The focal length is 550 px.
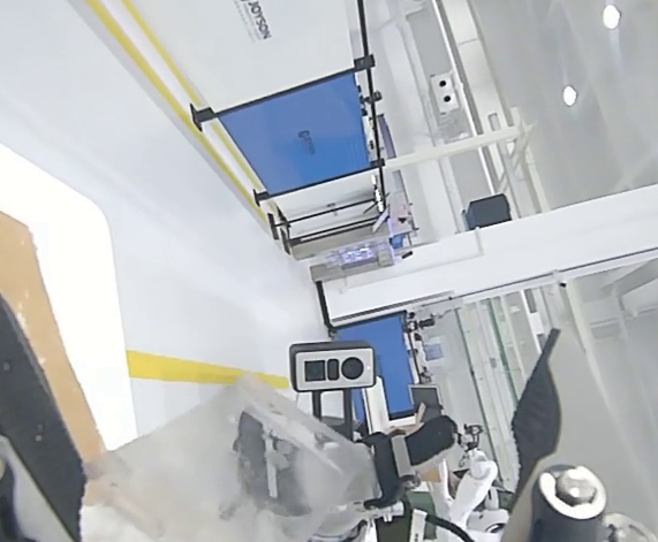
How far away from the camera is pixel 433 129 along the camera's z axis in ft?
21.349

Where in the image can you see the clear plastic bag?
(226, 487)

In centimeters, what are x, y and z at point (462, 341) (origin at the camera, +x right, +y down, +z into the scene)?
(171.1, 90.8, 716.1)

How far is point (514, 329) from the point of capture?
7.327 meters

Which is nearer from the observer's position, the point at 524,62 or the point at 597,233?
the point at 597,233

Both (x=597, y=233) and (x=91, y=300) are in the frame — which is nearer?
(x=91, y=300)

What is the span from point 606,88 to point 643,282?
2556 millimetres

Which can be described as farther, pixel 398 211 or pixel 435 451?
pixel 398 211

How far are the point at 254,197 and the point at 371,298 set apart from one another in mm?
2011

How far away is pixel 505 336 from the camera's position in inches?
279.10

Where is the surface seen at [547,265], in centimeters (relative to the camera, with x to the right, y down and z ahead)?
(227.9, -5.1, 594.4)

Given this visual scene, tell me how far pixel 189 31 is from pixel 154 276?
1.324 m

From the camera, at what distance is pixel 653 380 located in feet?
23.962

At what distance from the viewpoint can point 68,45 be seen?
2012mm

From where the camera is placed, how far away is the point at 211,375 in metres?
2.679

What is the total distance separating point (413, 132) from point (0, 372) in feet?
21.869

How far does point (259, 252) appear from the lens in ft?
14.651

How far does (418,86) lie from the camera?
6478mm
